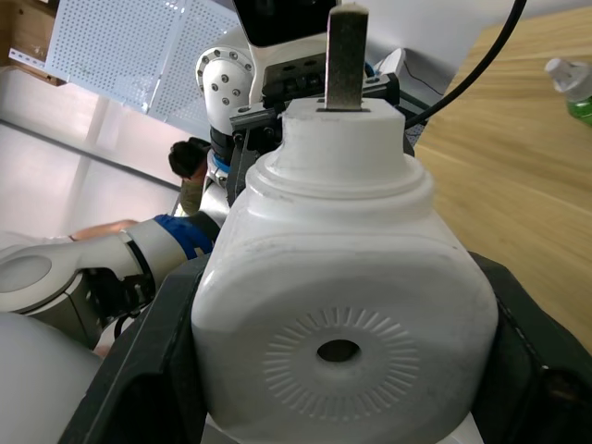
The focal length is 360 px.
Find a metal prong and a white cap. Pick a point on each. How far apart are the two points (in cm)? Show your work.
Metal prong: pixel (348, 18), depth ≈ 6.5 cm
White cap: pixel (572, 76), depth ≈ 29.4 cm
Offset in the image plane ≈ 23.2 cm
Depth offset = 29.4 - 6.5 = 22.9 cm
Total distance = √(offset in the image plane² + depth offset²) = √(23.2² + 22.9²) = 32.6 cm
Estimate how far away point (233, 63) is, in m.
0.267
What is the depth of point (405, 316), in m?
0.064
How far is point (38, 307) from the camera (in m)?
0.227
